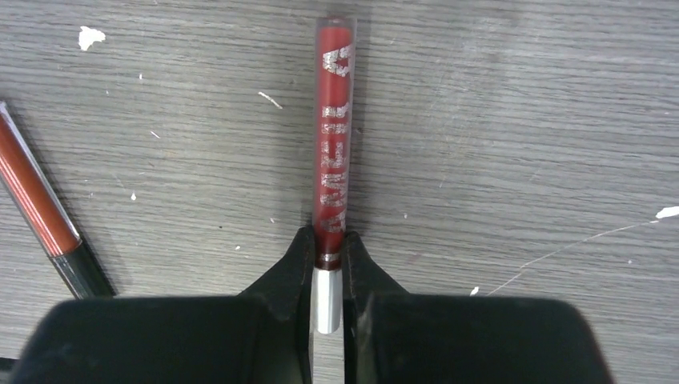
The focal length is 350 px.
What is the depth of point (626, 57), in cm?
11.0
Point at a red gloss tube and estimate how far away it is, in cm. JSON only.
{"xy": [335, 28], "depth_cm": 10.1}
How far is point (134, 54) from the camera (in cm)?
12.0
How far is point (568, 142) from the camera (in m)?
0.124
